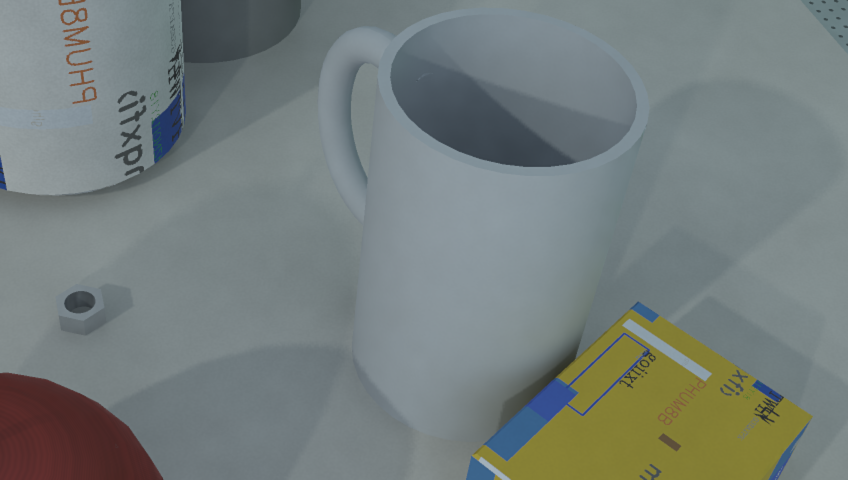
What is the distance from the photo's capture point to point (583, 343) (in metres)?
0.356

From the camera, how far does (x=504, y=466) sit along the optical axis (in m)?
0.281

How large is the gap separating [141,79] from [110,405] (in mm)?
101

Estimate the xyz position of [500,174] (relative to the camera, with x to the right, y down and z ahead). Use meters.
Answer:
(0.017, -0.014, 0.256)

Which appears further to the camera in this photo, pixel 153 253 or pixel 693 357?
pixel 153 253

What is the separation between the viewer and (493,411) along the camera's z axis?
0.316m

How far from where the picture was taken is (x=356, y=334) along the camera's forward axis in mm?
332

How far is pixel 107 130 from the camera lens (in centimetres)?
35.9

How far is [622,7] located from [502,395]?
0.776ft

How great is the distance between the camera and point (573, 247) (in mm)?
278

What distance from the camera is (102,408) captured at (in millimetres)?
254

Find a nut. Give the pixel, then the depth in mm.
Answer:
[81,300], 343 mm

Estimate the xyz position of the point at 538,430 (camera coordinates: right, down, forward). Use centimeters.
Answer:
(2.8, 4.7, 29.0)

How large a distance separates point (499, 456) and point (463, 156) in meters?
0.076

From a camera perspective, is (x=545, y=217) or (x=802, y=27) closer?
(x=545, y=217)

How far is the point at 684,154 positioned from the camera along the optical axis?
1.399 feet

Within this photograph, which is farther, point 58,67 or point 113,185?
point 113,185

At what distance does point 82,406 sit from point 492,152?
14.0cm
